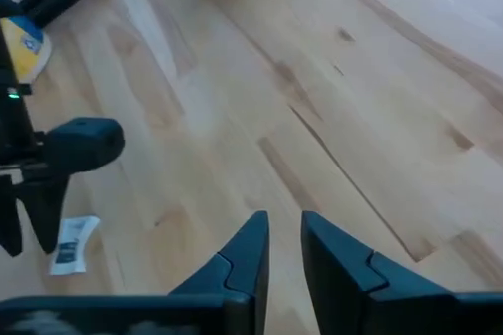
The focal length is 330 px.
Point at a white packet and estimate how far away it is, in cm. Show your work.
Location: (77, 226)
Edges: (67, 274), (81, 217)
Span in pixels = √((81 - 67)² + (274 - 217)²) = 59 px
Physical span ≈ 5.6 cm
Distance from the camera = focal length · physical span / span in pixels = 330 · 5.6 / 59 = 31.3 cm
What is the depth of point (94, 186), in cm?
34.1
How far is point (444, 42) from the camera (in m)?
0.27
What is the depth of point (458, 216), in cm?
22.0
